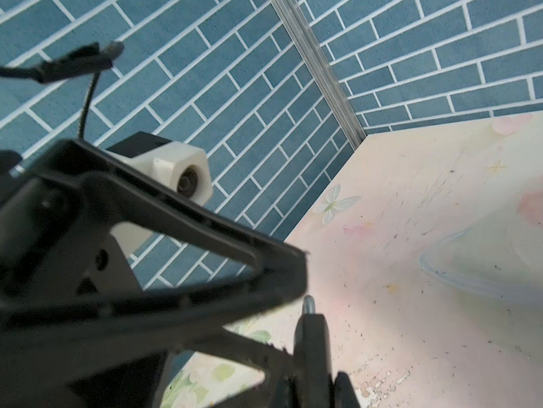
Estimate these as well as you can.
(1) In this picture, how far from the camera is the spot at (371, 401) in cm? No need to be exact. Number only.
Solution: 27
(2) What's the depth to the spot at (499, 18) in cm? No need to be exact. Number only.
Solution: 37
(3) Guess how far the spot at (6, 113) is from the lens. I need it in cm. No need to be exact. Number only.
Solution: 45
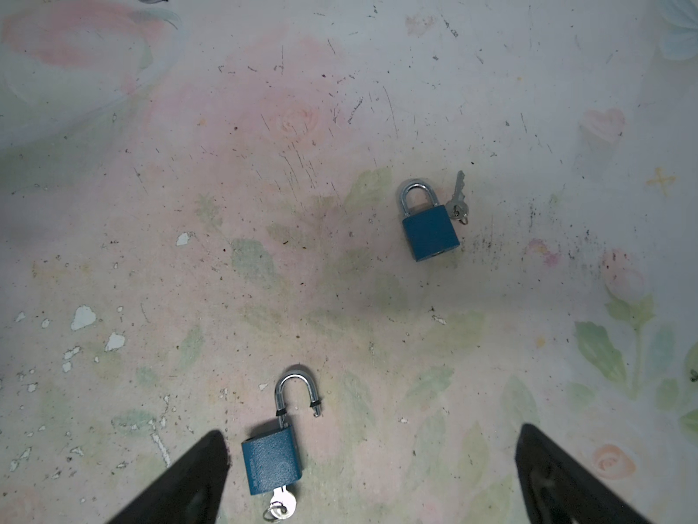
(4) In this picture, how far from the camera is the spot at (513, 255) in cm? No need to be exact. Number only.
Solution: 24
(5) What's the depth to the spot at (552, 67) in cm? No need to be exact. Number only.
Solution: 27
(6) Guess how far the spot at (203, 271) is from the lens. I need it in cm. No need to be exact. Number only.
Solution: 26
